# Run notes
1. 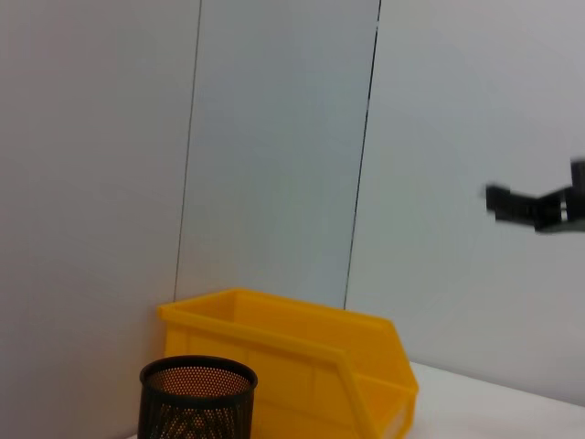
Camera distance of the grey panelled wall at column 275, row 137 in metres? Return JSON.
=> {"answer_m": 0.669}
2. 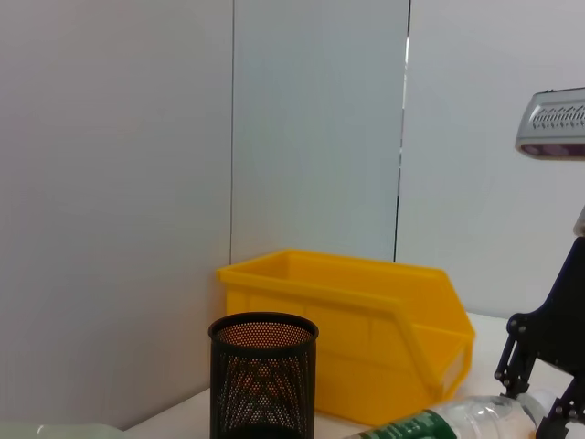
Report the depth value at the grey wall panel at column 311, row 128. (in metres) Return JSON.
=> {"answer_m": 0.672}
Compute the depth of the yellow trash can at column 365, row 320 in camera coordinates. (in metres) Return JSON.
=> {"answer_m": 0.465}
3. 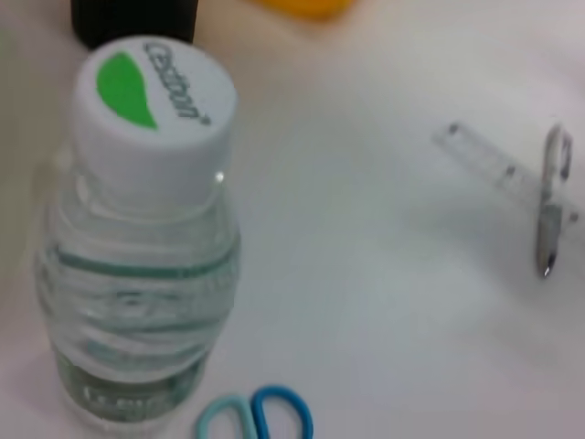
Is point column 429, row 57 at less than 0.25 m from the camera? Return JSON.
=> {"answer": false}
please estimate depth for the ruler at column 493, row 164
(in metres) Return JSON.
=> {"answer_m": 0.398}
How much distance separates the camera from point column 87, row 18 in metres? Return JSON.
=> {"answer_m": 0.344}
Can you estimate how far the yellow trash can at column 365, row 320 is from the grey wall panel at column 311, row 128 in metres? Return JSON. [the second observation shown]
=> {"answer_m": 0.287}
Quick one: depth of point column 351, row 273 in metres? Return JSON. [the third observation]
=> {"answer_m": 0.315}
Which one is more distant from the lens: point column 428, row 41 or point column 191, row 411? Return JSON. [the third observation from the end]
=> {"answer": "point column 428, row 41"}
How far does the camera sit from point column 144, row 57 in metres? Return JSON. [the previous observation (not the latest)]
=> {"answer_m": 0.453}
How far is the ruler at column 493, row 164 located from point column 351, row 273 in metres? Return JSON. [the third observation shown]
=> {"answer_m": 0.154}
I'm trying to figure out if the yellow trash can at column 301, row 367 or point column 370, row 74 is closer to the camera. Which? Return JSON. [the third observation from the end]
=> {"answer": "yellow trash can at column 301, row 367"}
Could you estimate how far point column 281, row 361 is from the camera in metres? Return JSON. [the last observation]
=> {"answer_m": 0.276}
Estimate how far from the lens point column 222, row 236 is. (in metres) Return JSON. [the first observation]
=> {"answer_m": 0.606}
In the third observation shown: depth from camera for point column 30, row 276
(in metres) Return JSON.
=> {"answer_m": 0.270}
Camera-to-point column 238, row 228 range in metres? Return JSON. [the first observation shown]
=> {"answer_m": 0.631}
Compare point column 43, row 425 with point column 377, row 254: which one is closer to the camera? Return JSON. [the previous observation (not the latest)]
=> {"answer": "point column 43, row 425"}
